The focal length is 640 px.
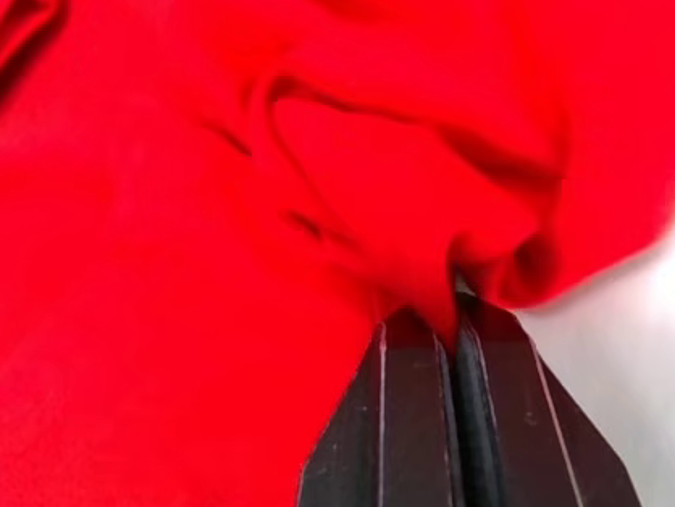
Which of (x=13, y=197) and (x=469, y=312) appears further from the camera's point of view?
(x=13, y=197)

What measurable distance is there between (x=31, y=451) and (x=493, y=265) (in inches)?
3.39

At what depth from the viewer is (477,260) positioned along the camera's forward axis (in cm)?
8.2

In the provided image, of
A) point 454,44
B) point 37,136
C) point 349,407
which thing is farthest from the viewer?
point 37,136

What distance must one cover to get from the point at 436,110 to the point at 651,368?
0.155 ft

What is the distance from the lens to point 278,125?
0.101m

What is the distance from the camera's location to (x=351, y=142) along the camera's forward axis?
0.300 ft

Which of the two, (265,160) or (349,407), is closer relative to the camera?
(349,407)

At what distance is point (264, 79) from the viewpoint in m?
0.103

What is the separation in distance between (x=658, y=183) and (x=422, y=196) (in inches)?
1.26

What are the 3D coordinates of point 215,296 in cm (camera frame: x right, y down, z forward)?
(-2.0, 0.7, 11.0)

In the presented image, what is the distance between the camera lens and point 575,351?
0.090 meters

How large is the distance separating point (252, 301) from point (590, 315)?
0.054m

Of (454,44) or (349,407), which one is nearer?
(349,407)

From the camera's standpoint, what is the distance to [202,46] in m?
0.113

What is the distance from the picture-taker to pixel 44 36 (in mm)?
170

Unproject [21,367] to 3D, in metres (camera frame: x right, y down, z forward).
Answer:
(-0.059, 0.022, 0.126)

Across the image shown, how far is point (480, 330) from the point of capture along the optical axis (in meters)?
0.072

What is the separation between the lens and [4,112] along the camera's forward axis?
16.8 cm

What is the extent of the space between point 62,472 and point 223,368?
0.032m

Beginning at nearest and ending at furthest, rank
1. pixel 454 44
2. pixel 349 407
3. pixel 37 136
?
1. pixel 349 407
2. pixel 454 44
3. pixel 37 136

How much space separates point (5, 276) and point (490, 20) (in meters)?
0.123

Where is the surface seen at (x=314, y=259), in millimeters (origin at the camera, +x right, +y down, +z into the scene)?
(-3, 1, 100)
